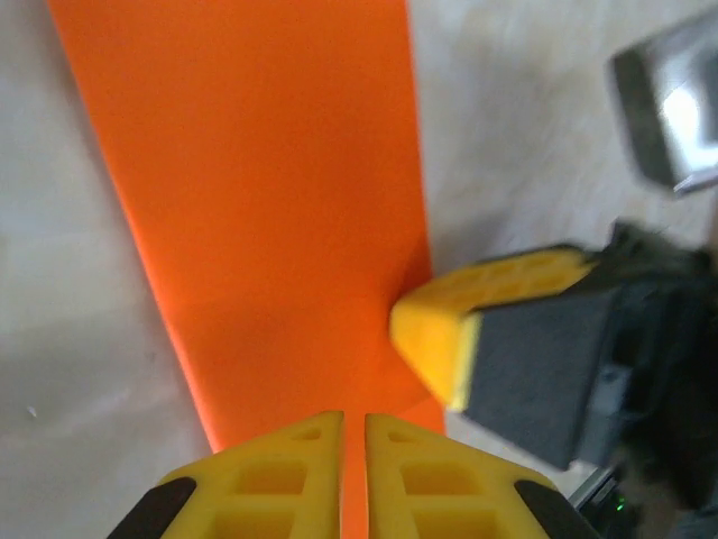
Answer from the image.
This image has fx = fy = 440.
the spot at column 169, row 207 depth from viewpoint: 10.2 cm
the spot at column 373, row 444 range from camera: 7.7 cm
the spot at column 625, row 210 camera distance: 28.7 cm
